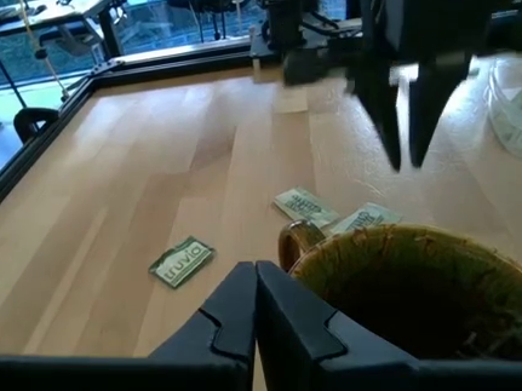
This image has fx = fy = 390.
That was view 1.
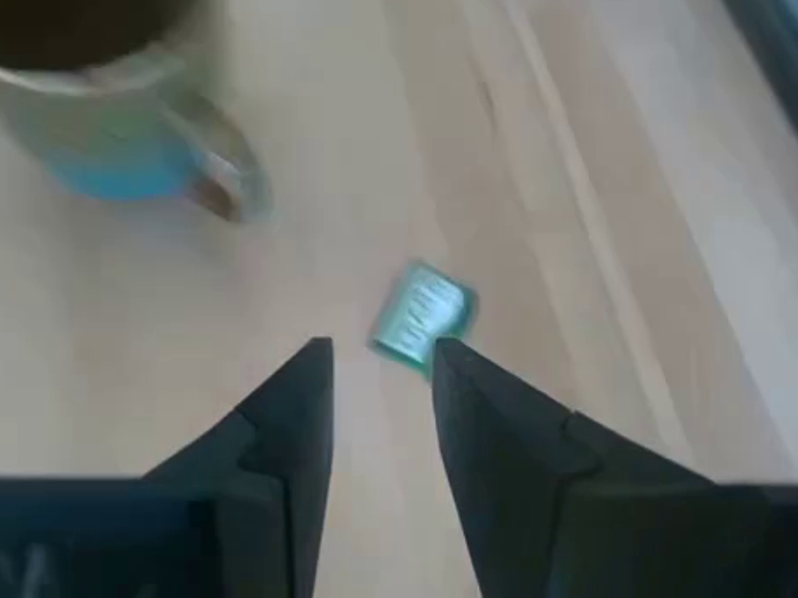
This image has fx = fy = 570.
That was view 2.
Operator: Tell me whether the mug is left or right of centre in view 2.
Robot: left
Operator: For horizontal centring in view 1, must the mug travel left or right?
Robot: left
